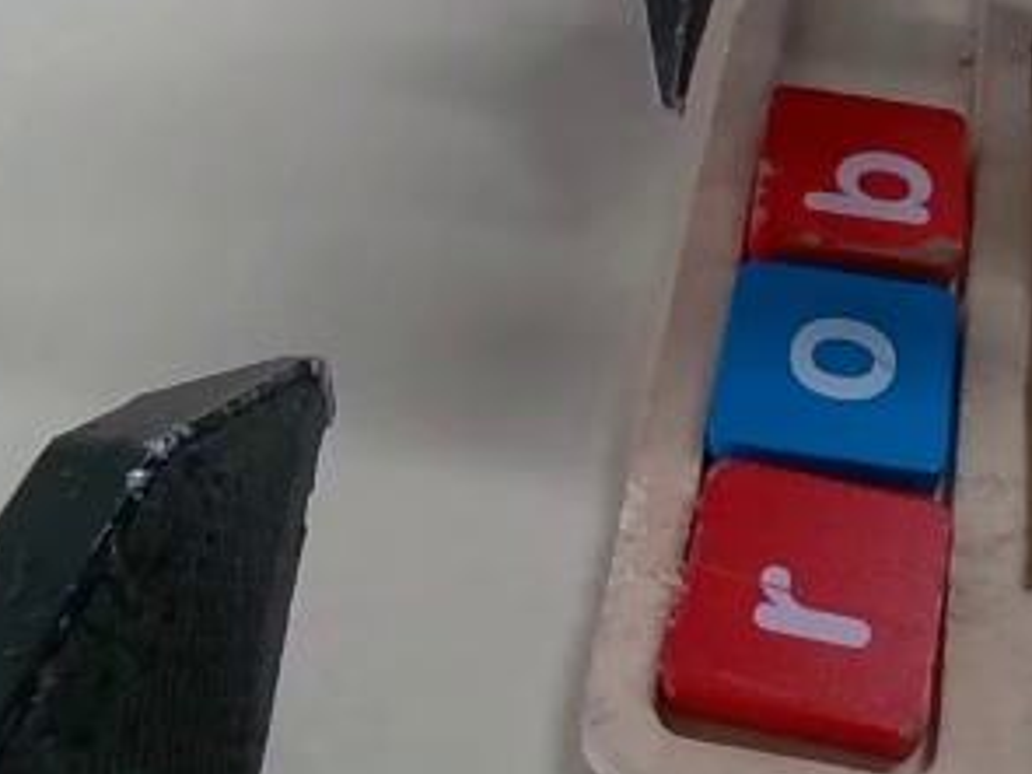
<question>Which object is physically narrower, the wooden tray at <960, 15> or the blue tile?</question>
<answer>The blue tile.</answer>
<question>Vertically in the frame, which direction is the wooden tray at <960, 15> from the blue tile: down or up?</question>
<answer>Up.</answer>
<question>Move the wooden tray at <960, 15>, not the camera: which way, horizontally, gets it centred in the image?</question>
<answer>Left.</answer>
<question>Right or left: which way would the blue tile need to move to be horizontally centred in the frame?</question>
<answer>Left.</answer>
